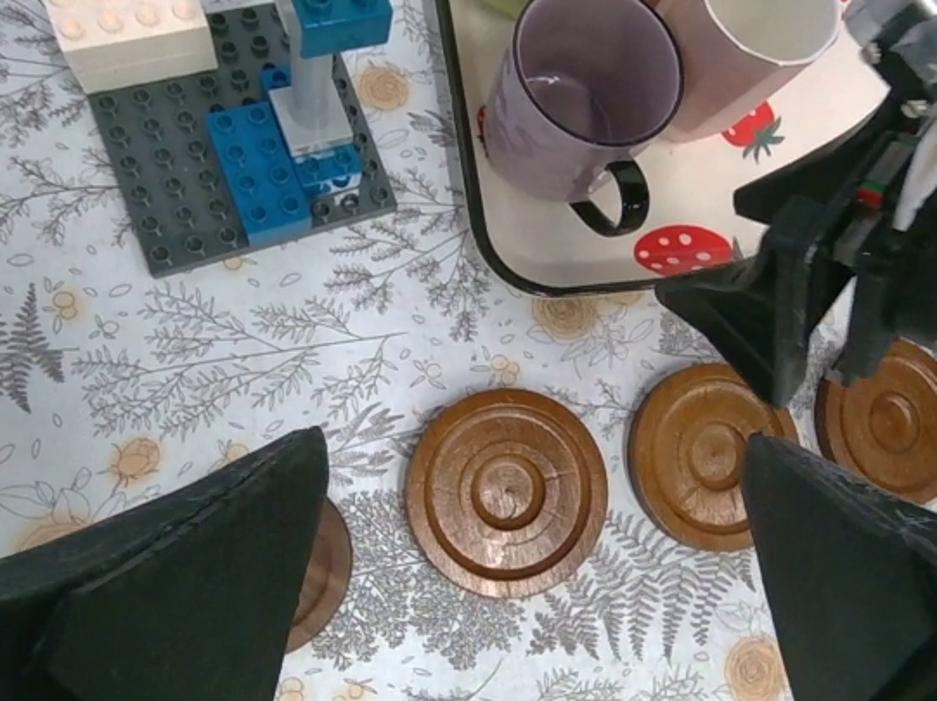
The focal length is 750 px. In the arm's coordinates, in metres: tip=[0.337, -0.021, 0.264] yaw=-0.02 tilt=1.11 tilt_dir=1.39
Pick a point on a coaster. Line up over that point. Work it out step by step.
Coaster: at (506, 471)
Going straight down, the gripper lands at: (394, 493)
Offset right in the image ≈ 0.058 m
Offset up in the image ≈ 0.012 m
Image right, in the arm's axes = (cos(yaw), sin(yaw)) = (cos(-0.02), sin(-0.02)) = (1.000, -0.020)
Image up, in the arm's axes = (-sin(yaw), cos(yaw)) = (0.020, 1.000)
Move = offset right × image right + offset up × image up = 0.058 × (1.000, -0.020) + 0.012 × (0.020, 1.000) = (0.058, 0.011) m
Goal = tip + move = (0.337, -0.021) + (0.058, 0.011) = (0.395, -0.010) m
Distance to move = √(0.058² + 0.011²) = 0.059 m
Lined up before moving (within 0.02 m)? 0.059 ≥ 0.02, so no
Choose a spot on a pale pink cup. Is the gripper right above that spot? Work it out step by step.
Pale pink cup: at (752, 6)
Going straight down, the gripper lands at: (394, 493)
Offset right in the image ≈ 0.172 m
Offset up in the image ≈ 0.262 m
Image right, in the arm's axes = (cos(yaw), sin(yaw)) = (cos(-0.02), sin(-0.02)) = (1.000, -0.020)
Image up, in the arm's axes = (-sin(yaw), cos(yaw)) = (0.020, 1.000)
Move = offset right × image right + offset up × image up = 0.172 × (1.000, -0.020) + 0.262 × (0.020, 1.000) = (0.177, 0.259) m
Goal = tip + move = (0.337, -0.021) + (0.177, 0.259) = (0.514, 0.238) m
Distance to move = √(0.177² + 0.259²) = 0.314 m
Lined up (within 0.02 m)? 0.314 ≥ 0.02, so no
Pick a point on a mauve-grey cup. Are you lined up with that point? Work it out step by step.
Mauve-grey cup: at (588, 82)
Going straight down, the gripper lands at: (394, 493)
Offset right in the image ≈ 0.098 m
Offset up in the image ≈ 0.239 m
Image right, in the arm's axes = (cos(yaw), sin(yaw)) = (cos(-0.02), sin(-0.02)) = (1.000, -0.020)
Image up, in the arm's axes = (-sin(yaw), cos(yaw)) = (0.020, 1.000)
Move = offset right × image right + offset up × image up = 0.098 × (1.000, -0.020) + 0.239 × (0.020, 1.000) = (0.103, 0.237) m
Goal = tip + move = (0.337, -0.021) + (0.103, 0.237) = (0.440, 0.216) m
Distance to move = √(0.103² + 0.237²) = 0.258 m
Lined up (within 0.02 m)? 0.258 ≥ 0.02, so no
